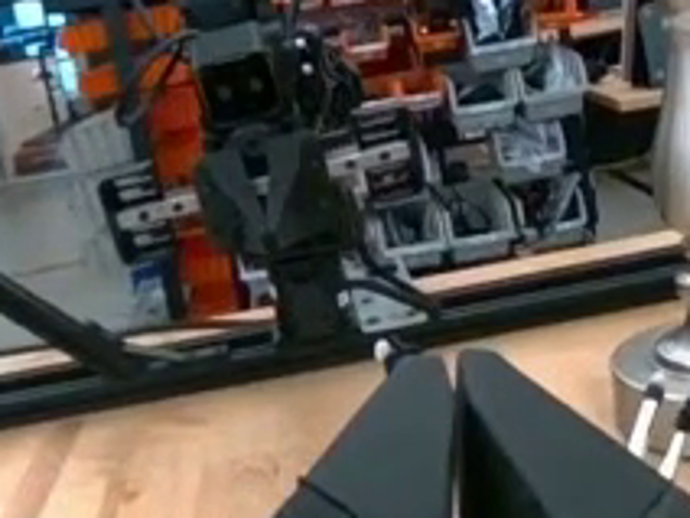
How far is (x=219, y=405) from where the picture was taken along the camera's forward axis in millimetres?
731

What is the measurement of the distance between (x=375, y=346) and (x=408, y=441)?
0.69m

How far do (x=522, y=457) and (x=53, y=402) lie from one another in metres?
0.72

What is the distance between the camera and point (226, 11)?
0.62 meters

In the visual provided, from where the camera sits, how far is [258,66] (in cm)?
62.4

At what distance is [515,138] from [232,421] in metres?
1.68

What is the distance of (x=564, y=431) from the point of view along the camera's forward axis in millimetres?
84

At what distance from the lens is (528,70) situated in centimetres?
225.9

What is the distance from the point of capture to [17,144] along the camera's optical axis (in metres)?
5.15

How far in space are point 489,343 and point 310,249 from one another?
14.5cm

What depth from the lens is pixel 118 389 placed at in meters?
0.76

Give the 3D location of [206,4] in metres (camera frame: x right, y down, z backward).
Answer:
(-0.083, -0.152, -0.620)

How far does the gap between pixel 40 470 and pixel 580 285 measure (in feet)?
1.33

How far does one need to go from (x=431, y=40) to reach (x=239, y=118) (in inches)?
66.03

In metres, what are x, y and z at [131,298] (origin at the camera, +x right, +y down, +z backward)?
(-0.670, 0.119, -3.297)

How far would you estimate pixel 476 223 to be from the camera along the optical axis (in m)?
2.36

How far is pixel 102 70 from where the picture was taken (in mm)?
2673

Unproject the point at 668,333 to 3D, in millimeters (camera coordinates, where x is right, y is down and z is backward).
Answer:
(184, 42, -603)
